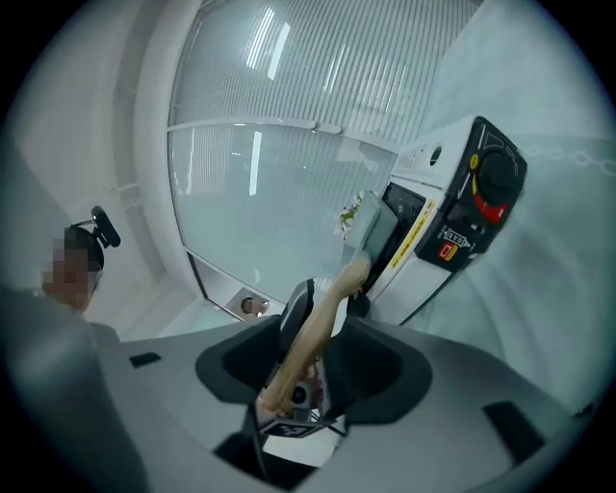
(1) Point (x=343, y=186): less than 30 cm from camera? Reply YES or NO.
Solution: NO
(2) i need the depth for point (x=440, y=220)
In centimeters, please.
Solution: 9.3 cm
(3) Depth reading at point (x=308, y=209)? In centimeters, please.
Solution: 65.0 cm
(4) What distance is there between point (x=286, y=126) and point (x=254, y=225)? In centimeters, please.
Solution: 53.1 cm
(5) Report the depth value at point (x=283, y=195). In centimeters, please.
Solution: 65.6 cm
